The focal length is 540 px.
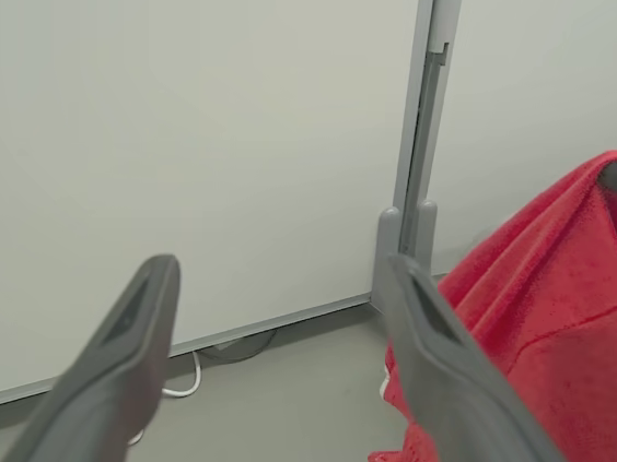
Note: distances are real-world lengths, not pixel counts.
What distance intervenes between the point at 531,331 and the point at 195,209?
23.70 inches

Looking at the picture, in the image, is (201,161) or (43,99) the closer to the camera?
(43,99)

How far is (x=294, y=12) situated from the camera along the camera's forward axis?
0.69 m

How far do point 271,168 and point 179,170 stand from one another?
0.437 ft

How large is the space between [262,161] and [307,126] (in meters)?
0.08

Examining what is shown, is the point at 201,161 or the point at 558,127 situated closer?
the point at 201,161

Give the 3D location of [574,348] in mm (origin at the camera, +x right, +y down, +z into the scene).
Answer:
(85, 38, 171)

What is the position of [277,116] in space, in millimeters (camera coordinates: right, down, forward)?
(-42, -158, 735)

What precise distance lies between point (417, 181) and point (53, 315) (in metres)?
0.60

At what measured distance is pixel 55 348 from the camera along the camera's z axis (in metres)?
0.72

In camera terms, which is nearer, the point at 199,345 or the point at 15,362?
the point at 15,362

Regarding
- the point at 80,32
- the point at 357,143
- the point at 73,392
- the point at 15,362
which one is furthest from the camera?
the point at 357,143

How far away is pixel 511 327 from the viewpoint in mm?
190

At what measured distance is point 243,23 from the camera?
66.1 cm

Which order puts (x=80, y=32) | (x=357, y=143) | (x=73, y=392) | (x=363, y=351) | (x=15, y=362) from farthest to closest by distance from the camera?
(x=363, y=351) > (x=357, y=143) > (x=15, y=362) > (x=80, y=32) > (x=73, y=392)

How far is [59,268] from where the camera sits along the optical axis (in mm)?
678

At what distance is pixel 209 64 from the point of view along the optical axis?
663mm

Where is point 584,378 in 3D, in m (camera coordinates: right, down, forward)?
(0.088, 0.047, 0.171)

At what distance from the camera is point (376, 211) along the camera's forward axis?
0.89 meters

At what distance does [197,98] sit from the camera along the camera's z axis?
0.67 m

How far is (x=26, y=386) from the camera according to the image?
0.72 meters

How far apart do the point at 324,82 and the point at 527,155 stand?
0.47 meters

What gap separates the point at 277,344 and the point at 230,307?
0.520 ft
